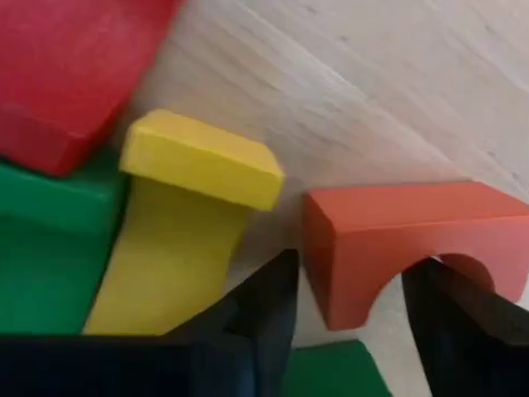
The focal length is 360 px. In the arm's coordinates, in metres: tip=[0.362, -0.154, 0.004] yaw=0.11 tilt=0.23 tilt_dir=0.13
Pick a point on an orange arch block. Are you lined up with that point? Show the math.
Orange arch block: pixel (419, 248)
Spot straight below the gripper: (349, 260)
Gap right in the image ≈ 0.011 m
Gap up in the image ≈ 0.014 m
Image right, in the arm's axes = (cos(yaw), sin(yaw)) = (cos(0.11), sin(0.11)) = (0.994, 0.110)
Image up, in the arm's axes = (-sin(yaw), cos(yaw)) = (-0.110, 0.994)
Move = gap right · image right + gap up · image up = 0.011 · (0.994, 0.110) + 0.014 · (-0.110, 0.994) = (0.009, 0.015) m
Goal = tip + move = (0.362, -0.154) + (0.009, 0.015) = (0.371, -0.139) m
Length of the move = √(0.009² + 0.015²) = 0.017 m
Lined up (within 0.02 m)? 0.017 < 0.02, so yes
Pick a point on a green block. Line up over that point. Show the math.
Green block: pixel (17, 243)
Spot straight below the gripper: (349, 260)
Gap right in the image ≈ -0.077 m
Gap up in the image ≈ 0.023 m
Image right, in the arm's axes = (cos(yaw), sin(yaw)) = (cos(0.11), sin(0.11)) = (0.994, 0.110)
Image up, in the arm's axes = (-sin(yaw), cos(yaw)) = (-0.110, 0.994)
Move = gap right · image right + gap up · image up = -0.077 · (0.994, 0.110) + 0.023 · (-0.110, 0.994) = (-0.079, 0.014) m
Goal = tip + move = (0.362, -0.154) + (-0.079, 0.014) = (0.283, -0.140) m
Length of the move = √((-0.079)² + 0.014²) = 0.080 m
Already lined up (within 0.02 m)? 0.080 ≥ 0.02, so no
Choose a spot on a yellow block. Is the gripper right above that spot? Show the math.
Yellow block: pixel (181, 232)
Spot straight below the gripper: (349, 260)
Gap right in the image ≈ -0.045 m
Gap up in the image ≈ 0.022 m
Image right, in the arm's axes = (cos(yaw), sin(yaw)) = (cos(0.11), sin(0.11)) = (0.994, 0.110)
Image up, in the arm's axes = (-sin(yaw), cos(yaw)) = (-0.110, 0.994)
Move = gap right · image right + gap up · image up = -0.045 · (0.994, 0.110) + 0.022 · (-0.110, 0.994) = (-0.047, 0.017) m
Goal = tip + move = (0.362, -0.154) + (-0.047, 0.017) = (0.315, -0.137) m
Length of the move = √((-0.047)² + 0.017²) = 0.050 m
Lined up (within 0.02 m)? 0.050 ≥ 0.02, so no
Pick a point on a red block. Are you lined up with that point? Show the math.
Red block: pixel (61, 77)
Spot straight below the gripper: (349, 260)
Gap right in the image ≈ -0.060 m
Gap up in the image ≈ 0.054 m
Image right, in the arm's axes = (cos(yaw), sin(yaw)) = (cos(0.11), sin(0.11)) = (0.994, 0.110)
Image up, in the arm's axes = (-sin(yaw), cos(yaw)) = (-0.110, 0.994)
Move = gap right · image right + gap up · image up = -0.060 · (0.994, 0.110) + 0.054 · (-0.110, 0.994) = (-0.066, 0.047) m
Goal = tip + move = (0.362, -0.154) + (-0.066, 0.047) = (0.296, -0.107) m
Length of the move = √((-0.066)² + 0.047²) = 0.081 m
Lined up (within 0.02 m)? 0.081 ≥ 0.02, so no
